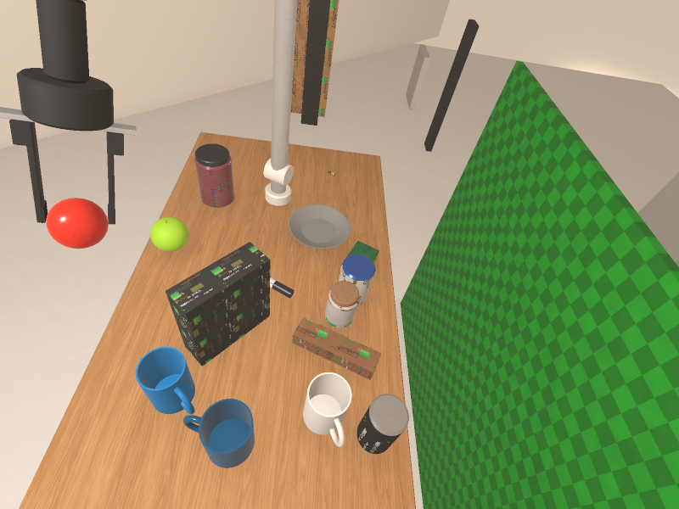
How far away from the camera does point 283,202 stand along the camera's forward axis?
3.451 feet

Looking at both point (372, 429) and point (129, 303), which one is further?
point (129, 303)

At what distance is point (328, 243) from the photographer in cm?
98.0

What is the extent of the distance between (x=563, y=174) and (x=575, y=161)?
41 millimetres

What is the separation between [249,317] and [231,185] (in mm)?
408

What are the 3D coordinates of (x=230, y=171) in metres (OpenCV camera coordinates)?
(-0.282, -0.214, 0.964)

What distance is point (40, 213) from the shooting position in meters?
0.455

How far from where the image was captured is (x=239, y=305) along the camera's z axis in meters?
0.696

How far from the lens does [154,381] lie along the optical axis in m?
0.675

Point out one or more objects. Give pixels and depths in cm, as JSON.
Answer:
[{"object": "plate", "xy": [319, 226], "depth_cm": 102.3}, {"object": "jar", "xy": [215, 175], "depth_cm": 93.3}, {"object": "box", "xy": [336, 348], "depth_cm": 75.4}, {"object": "mug", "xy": [328, 401], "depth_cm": 71.6}]

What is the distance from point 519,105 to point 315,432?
980 mm

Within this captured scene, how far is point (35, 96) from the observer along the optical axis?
375 millimetres

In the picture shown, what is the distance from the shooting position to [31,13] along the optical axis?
6.774 feet

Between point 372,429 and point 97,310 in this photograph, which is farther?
point 97,310

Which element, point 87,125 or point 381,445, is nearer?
point 87,125

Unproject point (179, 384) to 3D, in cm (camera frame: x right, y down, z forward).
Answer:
(-26.2, 21.3, 60.9)

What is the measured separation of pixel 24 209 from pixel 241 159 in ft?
5.515

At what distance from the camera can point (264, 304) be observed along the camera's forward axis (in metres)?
0.768
